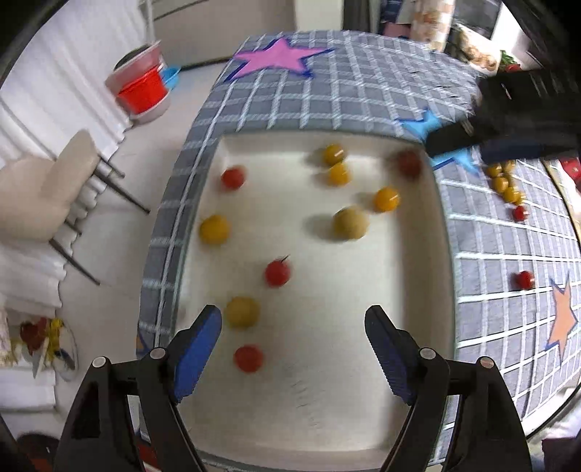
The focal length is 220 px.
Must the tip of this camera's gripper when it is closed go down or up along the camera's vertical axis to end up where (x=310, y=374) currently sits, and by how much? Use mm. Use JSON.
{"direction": "down", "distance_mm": 63}

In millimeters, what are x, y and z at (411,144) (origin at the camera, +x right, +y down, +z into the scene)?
(119, -104, 185)

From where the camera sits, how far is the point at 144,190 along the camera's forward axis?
92.4cm

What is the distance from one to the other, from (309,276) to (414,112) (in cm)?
27.5

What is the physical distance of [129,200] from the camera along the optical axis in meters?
0.756

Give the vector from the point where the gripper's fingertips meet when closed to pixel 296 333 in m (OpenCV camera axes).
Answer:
(0.004, 0.031, 0.034)

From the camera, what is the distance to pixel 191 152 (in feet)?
0.781

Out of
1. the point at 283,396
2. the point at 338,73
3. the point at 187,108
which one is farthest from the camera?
the point at 187,108

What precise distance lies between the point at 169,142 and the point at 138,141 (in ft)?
1.080

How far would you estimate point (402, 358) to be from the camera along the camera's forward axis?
0.068m

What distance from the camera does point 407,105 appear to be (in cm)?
24.6

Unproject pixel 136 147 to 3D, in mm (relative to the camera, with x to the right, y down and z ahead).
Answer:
(-981, -628, 1051)

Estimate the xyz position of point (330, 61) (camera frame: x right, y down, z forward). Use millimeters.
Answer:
(69, -335, 296)

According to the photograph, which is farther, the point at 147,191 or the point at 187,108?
the point at 187,108

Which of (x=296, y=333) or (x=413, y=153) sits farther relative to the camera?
(x=413, y=153)

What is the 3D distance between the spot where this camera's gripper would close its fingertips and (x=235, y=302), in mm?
48

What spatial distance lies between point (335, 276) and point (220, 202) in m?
0.129

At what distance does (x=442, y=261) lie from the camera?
15.0 cm

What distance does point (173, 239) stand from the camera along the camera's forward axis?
20.2 cm

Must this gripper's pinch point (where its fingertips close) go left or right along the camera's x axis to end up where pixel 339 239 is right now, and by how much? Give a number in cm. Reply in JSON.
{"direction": "right", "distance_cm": 4.0}

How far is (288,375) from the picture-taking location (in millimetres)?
154

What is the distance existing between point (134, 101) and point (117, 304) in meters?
1.205

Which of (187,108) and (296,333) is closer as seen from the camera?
(296,333)

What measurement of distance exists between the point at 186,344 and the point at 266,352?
0.320 feet

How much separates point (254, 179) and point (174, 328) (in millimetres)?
156

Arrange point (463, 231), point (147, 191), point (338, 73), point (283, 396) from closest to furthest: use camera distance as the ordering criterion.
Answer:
point (283, 396) → point (463, 231) → point (338, 73) → point (147, 191)

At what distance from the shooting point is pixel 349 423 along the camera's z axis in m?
0.137
